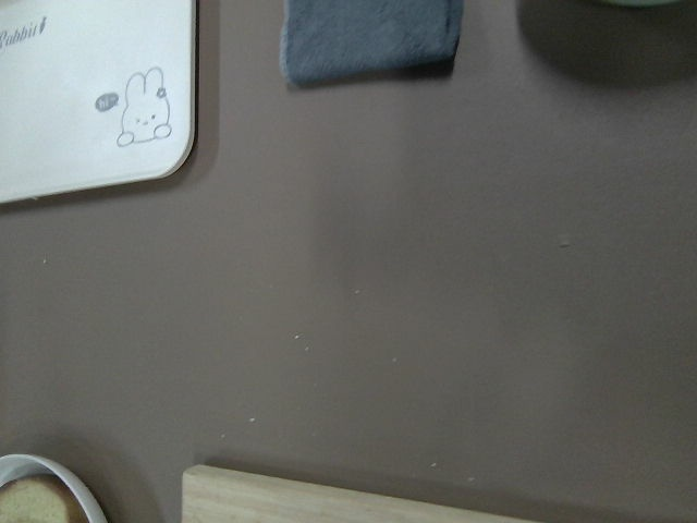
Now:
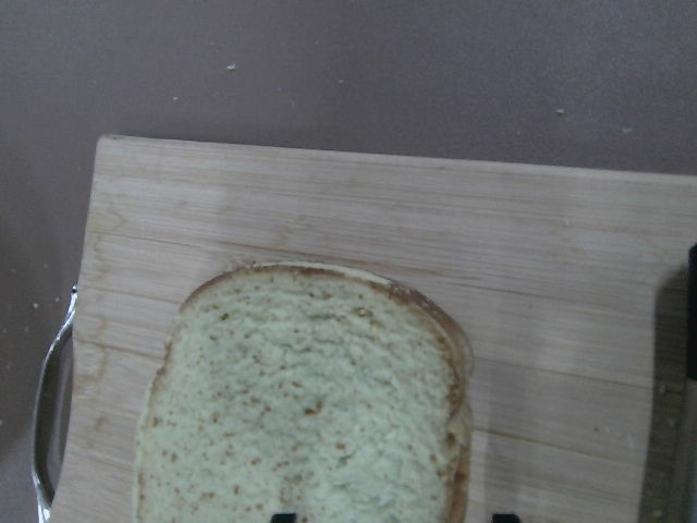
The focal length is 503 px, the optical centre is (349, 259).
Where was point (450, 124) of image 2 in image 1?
[375, 468]
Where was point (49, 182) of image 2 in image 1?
[155, 482]
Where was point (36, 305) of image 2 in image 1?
out of view
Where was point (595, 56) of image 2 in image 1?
[447, 433]
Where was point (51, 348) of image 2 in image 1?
out of view
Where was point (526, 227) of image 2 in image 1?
out of view
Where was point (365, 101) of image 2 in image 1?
[327, 449]
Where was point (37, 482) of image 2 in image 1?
out of view
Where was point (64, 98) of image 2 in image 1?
[158, 429]
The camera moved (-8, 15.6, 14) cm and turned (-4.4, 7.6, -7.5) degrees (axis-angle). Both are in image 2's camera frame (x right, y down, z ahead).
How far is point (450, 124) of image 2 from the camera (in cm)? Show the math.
In image 1: (375, 468)
Lens distortion: small
Without the rotation = (375, 468) rotated by (4.4, -7.6, 7.5) degrees = (284, 422)
Parallax in y = 422 − 124 = 298 px
Pixels from centre = 422 − 259 = 163 px
Depth = (focal length × move down − pixels from centre × move ahead) ÷ parallax = (503 × 15.6 − 163 × 14) ÷ 298 = (7846.8 − 2282) ÷ 298 = 5564.8 ÷ 298 = 18.7 cm
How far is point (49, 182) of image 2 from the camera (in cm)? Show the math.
In image 1: (155, 482)
Lens distortion: small
Without the rotation = (155, 482) rotated by (4.4, -7.6, 7.5) degrees = (54, 418)
Parallax in y = 418 − 182 = 236 px
Pixels from centre = 418 − 259 = 159 px
Depth = (focal length × move down − pixels from centre × move ahead) ÷ parallax = (503 × 15.6 − 159 × 14) ÷ 236 = (7846.8 − 2226) ÷ 236 = 5620.8 ÷ 236 = 23.8 cm
